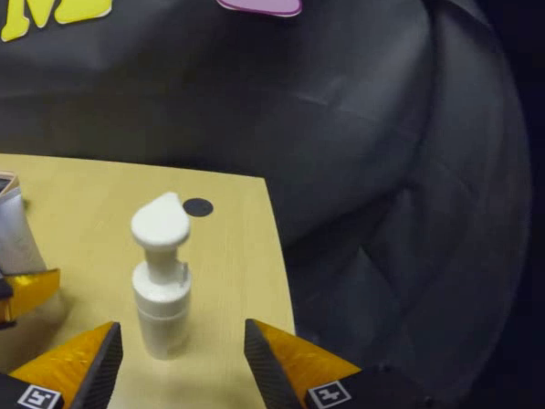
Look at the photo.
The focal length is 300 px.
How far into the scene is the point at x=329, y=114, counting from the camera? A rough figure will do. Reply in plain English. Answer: Somewhere near 677mm.
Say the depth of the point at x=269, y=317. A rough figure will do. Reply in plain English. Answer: 359mm or so.
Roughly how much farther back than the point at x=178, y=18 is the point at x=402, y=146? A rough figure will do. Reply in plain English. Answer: Something like 281mm.
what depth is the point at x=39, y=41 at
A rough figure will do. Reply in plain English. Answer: Depth: 429mm.
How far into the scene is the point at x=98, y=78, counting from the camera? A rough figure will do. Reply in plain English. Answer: Depth: 523mm.
